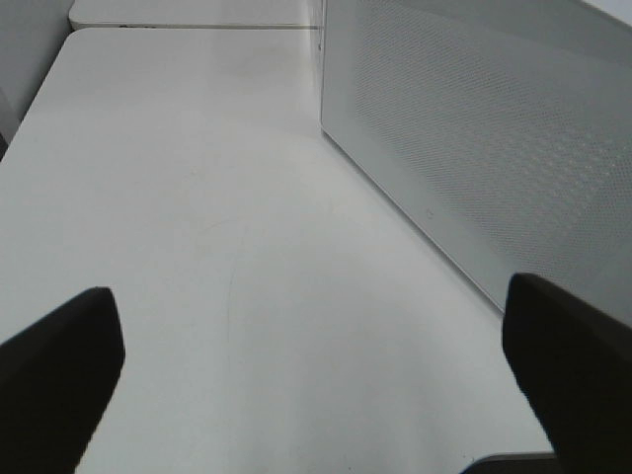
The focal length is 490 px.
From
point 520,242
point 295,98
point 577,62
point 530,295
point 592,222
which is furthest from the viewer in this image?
point 295,98

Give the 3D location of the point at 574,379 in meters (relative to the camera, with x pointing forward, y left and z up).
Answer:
(0.097, -0.051, -0.032)

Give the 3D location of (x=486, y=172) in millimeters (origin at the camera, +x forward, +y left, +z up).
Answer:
(346, -122, 31)

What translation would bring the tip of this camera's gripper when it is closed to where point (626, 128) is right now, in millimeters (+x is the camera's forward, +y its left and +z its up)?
(130, -159, 76)

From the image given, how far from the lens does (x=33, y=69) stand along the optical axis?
591 millimetres

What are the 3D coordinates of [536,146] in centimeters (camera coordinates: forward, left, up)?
(30.2, -13.7, 4.2)

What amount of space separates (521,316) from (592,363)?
0.079 feet

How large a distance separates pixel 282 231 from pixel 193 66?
292 mm

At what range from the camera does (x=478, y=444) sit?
0.335m

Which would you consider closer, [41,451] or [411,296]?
[41,451]

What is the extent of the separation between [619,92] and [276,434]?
0.290 meters

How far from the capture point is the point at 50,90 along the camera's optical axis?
22.70 inches

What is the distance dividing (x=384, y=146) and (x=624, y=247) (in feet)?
0.702

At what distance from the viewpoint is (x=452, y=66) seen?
335 mm

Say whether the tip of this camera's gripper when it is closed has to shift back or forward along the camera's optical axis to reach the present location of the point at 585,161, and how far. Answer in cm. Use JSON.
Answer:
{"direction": "forward", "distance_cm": 15.7}

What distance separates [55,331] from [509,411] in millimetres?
339

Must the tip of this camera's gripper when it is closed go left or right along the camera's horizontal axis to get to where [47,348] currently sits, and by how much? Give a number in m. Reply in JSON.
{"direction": "left", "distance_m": 0.048}

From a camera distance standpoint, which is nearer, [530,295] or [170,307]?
[530,295]

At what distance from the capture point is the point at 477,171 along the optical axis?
353 mm

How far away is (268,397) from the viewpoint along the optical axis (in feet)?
1.149

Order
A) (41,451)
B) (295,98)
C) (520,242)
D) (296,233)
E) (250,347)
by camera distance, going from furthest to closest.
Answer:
(295,98) > (296,233) > (250,347) > (520,242) > (41,451)

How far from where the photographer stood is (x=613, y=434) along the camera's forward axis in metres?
0.086

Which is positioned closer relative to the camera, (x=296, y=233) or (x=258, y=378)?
(x=258, y=378)

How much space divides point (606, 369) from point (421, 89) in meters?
0.310

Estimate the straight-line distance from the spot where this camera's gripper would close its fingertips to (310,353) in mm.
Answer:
263

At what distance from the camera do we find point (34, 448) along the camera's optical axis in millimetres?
84

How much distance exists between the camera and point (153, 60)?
624mm
